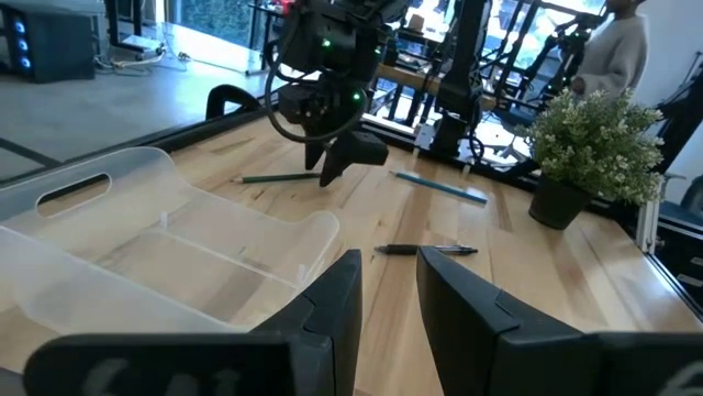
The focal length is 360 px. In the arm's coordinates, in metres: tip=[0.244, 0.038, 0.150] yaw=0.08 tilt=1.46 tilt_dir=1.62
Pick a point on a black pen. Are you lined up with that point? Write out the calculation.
Black pen: pixel (391, 249)
Where the gripper would land if lowered straight down: below the image
Gap right in the image: about 0.074 m
Gap up in the image: about 0.254 m
Image right, in the arm's axes = (cos(yaw), sin(yaw)) = (cos(0.08), sin(0.08)) = (0.997, 0.080)
Image up, in the arm's axes = (-sin(yaw), cos(yaw)) = (-0.080, 0.997)
Move = gap right * image right + gap up * image up = 0.074 * (0.997, 0.080) + 0.254 * (-0.080, 0.997) = (0.053, 0.259) m
Goal = tip + move = (0.244, 0.038) + (0.053, 0.259) = (0.297, 0.297) m
Distance to move = sqrt(0.053^2 + 0.259^2) = 0.264 m
Lined up (within 0.02 m)? 0.264 >= 0.02, so no
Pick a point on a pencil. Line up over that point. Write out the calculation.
Pencil: pixel (297, 176)
Where the gripper would land if lowered straight down: below the image
Gap right in the image: about -0.057 m
Gap up in the image: about 0.386 m
Image right, in the arm's axes = (cos(yaw), sin(yaw)) = (cos(0.08), sin(0.08)) = (0.997, 0.080)
Image up, in the arm's axes = (-sin(yaw), cos(yaw)) = (-0.080, 0.997)
Move = gap right * image right + gap up * image up = -0.057 * (0.997, 0.080) + 0.386 * (-0.080, 0.997) = (-0.088, 0.380) m
Goal = tip + move = (0.244, 0.038) + (-0.088, 0.380) = (0.156, 0.418) m
Distance to move = sqrt((-0.088)^2 + 0.380^2) = 0.390 m
Lined up to begin with (within 0.02 m)? 0.390 >= 0.02, so no
